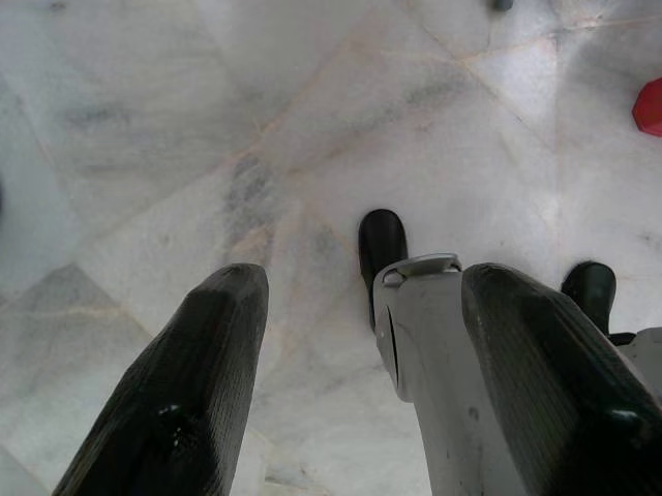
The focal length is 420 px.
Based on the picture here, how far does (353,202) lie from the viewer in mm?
639

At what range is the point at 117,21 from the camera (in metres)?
0.627

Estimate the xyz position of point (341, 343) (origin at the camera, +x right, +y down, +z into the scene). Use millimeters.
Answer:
(10, 147, 660)

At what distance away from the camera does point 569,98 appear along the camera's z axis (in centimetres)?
61.8

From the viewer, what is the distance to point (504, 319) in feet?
0.265

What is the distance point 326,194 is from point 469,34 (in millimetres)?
315

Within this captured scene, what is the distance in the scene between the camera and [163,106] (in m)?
0.635

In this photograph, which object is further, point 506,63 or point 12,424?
point 12,424

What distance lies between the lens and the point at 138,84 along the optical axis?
63.3 centimetres

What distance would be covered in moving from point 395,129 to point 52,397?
0.704m

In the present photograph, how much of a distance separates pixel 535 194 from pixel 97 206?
2.210 feet

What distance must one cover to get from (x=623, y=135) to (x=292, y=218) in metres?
0.509

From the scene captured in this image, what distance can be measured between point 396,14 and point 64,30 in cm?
50.1

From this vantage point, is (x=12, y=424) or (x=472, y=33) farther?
(x=12, y=424)

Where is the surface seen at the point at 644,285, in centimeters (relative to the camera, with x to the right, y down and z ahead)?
(46.9, 5.4, 63.5)

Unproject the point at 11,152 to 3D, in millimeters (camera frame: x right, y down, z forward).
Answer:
(-506, -154, 653)

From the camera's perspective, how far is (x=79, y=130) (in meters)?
0.644

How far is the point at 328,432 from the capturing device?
675 mm

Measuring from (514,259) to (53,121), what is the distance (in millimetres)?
742

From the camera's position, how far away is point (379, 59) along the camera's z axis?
61.9cm
